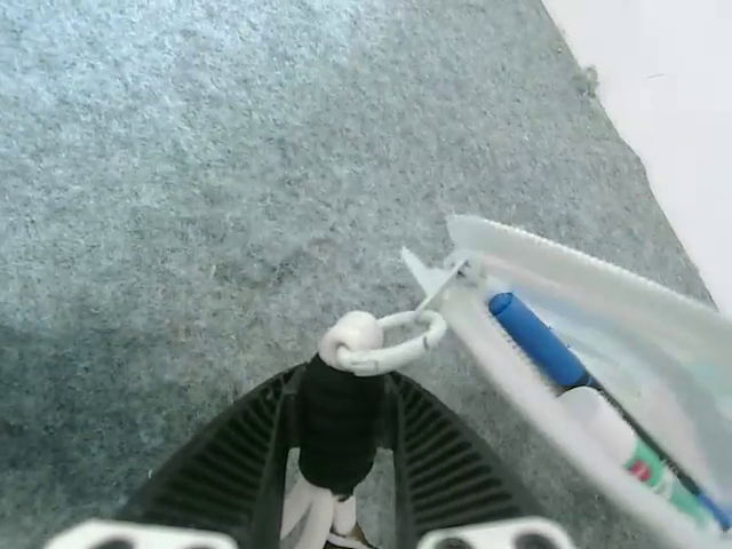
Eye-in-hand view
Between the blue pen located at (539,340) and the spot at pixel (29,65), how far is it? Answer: ~10.1 inches.
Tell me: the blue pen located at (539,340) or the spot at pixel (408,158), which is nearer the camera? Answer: The blue pen located at (539,340).
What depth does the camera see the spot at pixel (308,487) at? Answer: ~5.1 inches.
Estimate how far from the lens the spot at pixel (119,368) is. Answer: ~7.7 inches.
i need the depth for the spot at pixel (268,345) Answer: ~8.9 inches.
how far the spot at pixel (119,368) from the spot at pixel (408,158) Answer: ~8.5 inches.
